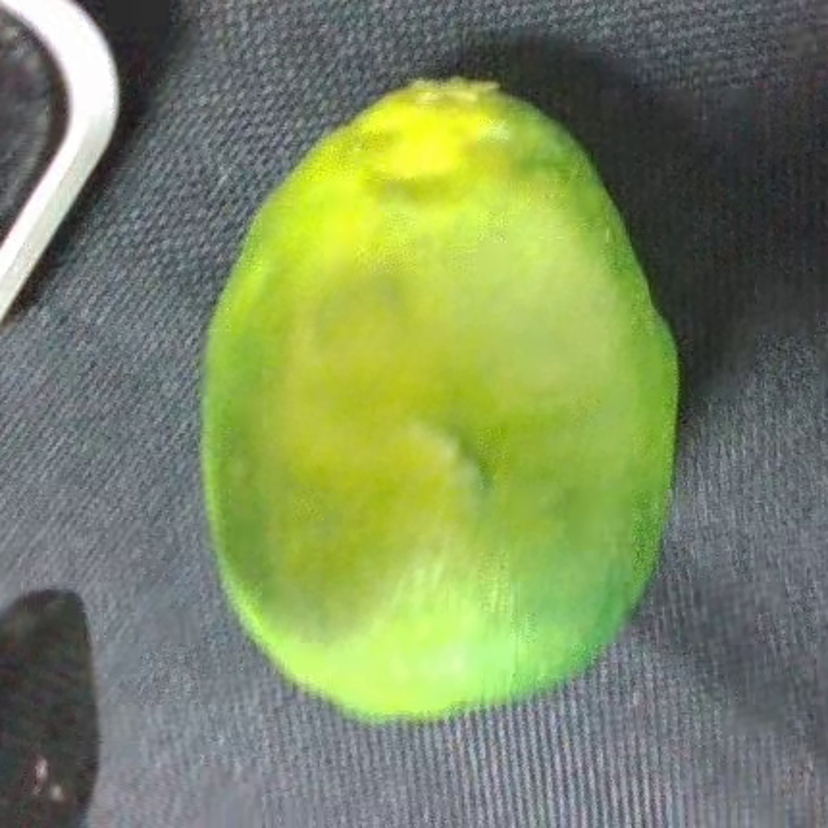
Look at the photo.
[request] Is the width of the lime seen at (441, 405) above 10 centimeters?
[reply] nope
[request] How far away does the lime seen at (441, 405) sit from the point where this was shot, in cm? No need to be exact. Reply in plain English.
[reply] From the lens, the lime seen at (441, 405) is about 13 centimeters away.
